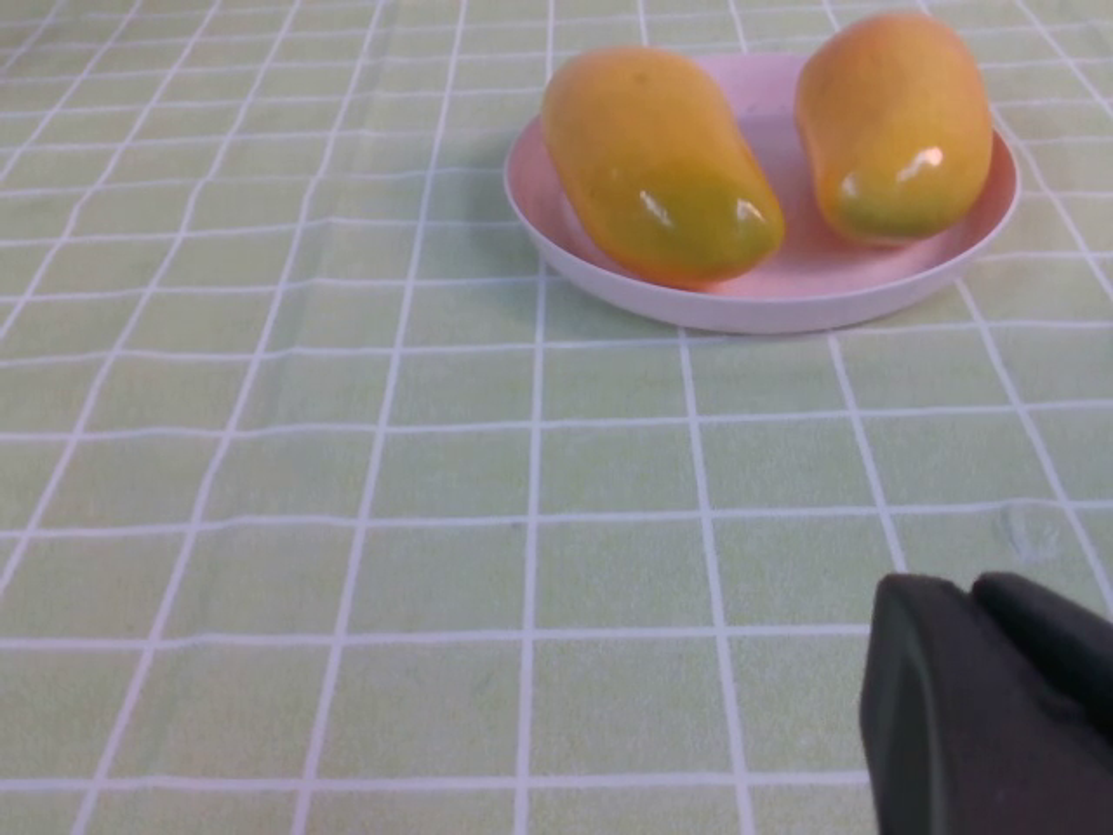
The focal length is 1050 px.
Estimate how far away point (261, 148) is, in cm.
47.9
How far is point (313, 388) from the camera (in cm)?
34.5
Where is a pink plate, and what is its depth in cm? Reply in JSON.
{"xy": [825, 282], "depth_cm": 36.7}
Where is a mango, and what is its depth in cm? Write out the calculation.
Pixel: (666, 187)
Edge pixels: (572, 208), (736, 125)
Size in pixels = sqrt((736 - 572)**2 + (208 - 125)**2) = 184 px
Actual size ~ 6.2 cm
Distance = focal length * actual size / size in pixels = 1050 * 6.2 / 184 = 35.4 cm
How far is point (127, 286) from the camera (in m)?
0.399
